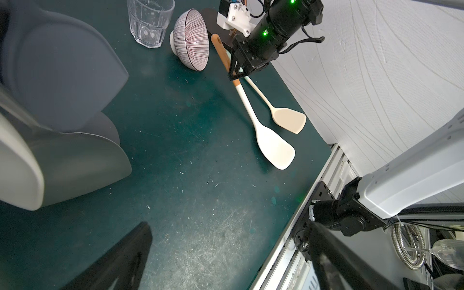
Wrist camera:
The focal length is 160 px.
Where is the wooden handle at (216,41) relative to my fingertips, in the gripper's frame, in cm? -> 2.8 cm left, 10.8 cm up and 35.6 cm forward.
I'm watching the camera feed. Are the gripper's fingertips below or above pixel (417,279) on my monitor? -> Above.
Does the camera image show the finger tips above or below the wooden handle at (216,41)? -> Below.
